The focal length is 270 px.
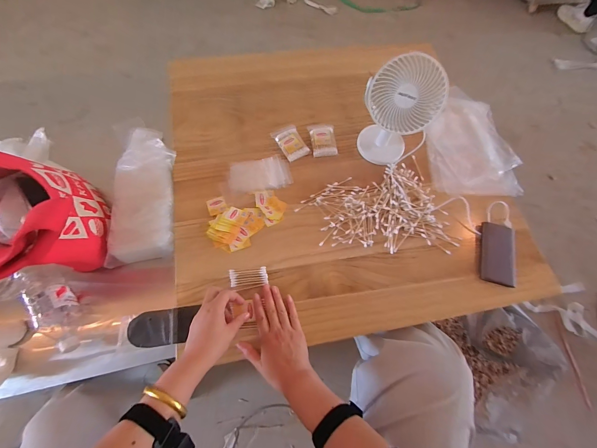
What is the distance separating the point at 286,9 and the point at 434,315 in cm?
190.0

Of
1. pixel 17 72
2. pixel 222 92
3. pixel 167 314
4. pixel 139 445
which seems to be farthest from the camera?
pixel 17 72

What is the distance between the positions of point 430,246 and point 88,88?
3.033 ft

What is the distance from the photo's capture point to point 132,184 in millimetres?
591

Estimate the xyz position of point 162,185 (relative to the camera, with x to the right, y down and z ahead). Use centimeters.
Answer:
(-30.1, -8.4, 60.6)

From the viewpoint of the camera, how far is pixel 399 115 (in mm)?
542

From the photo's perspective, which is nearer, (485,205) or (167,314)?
(167,314)

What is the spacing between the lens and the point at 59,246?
1.566 feet

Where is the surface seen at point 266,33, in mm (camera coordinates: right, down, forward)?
(-186, -1118, 1605)

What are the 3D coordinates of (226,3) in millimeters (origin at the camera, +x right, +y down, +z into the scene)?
(-425, -1299, 1606)

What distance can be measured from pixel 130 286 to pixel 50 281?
0.151 metres

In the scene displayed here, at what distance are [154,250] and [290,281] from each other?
278 millimetres

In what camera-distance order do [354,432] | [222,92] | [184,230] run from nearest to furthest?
[354,432] < [184,230] < [222,92]

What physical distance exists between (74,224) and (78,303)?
0.171m

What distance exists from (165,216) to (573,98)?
2.131 metres

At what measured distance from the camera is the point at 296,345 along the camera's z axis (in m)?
0.478

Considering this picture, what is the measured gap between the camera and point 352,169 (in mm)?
657

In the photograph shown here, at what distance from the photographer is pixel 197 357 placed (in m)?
0.406

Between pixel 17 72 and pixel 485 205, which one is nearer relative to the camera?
pixel 485 205

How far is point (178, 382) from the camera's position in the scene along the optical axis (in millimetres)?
375

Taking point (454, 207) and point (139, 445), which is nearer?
point (139, 445)

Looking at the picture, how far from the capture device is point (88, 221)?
537 millimetres

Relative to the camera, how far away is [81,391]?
49.8cm
